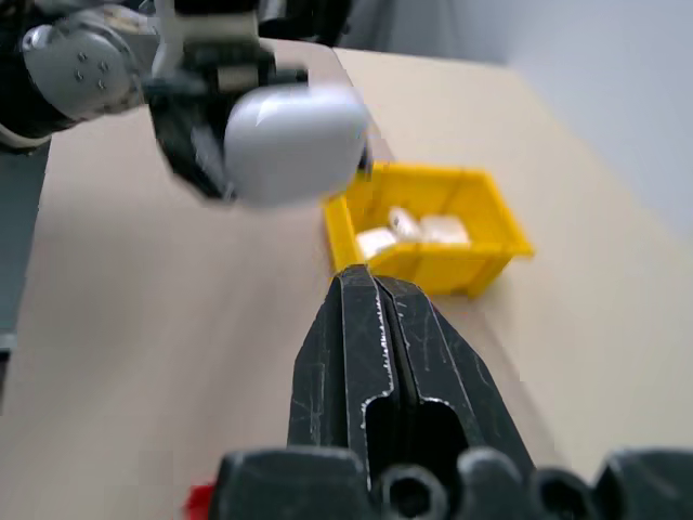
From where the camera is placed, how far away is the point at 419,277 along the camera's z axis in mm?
377

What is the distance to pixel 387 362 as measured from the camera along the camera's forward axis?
0.063 m

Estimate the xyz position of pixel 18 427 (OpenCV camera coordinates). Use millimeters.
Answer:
(-203, 106, 266)

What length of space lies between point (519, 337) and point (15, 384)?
1.342 feet

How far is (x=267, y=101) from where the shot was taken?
13.9 centimetres

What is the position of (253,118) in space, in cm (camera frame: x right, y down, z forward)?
(-2.8, -4.6, 13.9)

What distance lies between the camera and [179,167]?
0.169 metres

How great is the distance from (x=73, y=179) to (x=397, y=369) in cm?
44.5

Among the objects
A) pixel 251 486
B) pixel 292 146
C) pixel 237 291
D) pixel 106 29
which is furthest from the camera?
pixel 237 291

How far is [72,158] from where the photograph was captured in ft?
1.389

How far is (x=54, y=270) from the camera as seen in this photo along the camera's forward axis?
341 millimetres

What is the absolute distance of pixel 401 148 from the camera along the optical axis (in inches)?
22.74

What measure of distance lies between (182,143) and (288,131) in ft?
0.179

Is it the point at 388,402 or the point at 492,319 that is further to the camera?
the point at 492,319

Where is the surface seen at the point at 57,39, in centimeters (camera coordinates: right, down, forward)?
(-15.7, -12.2, 23.5)

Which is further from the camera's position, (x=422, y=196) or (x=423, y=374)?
(x=422, y=196)

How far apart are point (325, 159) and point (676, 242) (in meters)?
0.633

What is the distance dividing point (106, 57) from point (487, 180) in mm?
341

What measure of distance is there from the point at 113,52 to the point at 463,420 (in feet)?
0.896

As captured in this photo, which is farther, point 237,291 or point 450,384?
point 237,291

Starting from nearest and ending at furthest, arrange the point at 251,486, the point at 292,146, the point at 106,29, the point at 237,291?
1. the point at 251,486
2. the point at 292,146
3. the point at 106,29
4. the point at 237,291

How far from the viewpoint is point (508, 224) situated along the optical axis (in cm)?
40.5

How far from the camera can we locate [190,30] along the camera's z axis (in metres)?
0.197
